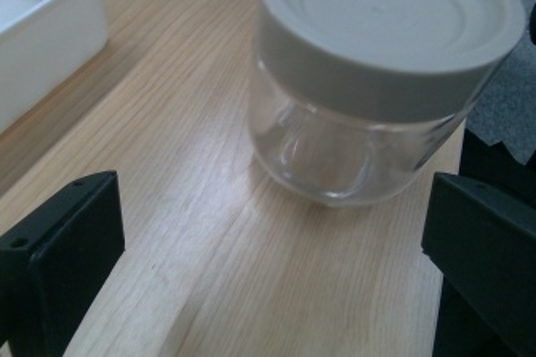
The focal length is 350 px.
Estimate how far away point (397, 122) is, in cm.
10.0
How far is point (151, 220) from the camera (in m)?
0.158
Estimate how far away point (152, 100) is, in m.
0.201
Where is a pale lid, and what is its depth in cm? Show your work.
Pixel: (386, 44)
Opposite edges: (260, 47), (512, 47)
Apparent size = 512 - 260 = 252 px
True size: about 7.0 cm
Distance from the camera = focal length * true size / apparent size = 350 * 7.0 / 252 = 9.7 cm
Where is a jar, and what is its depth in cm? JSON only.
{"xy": [357, 96], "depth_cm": 9.5}
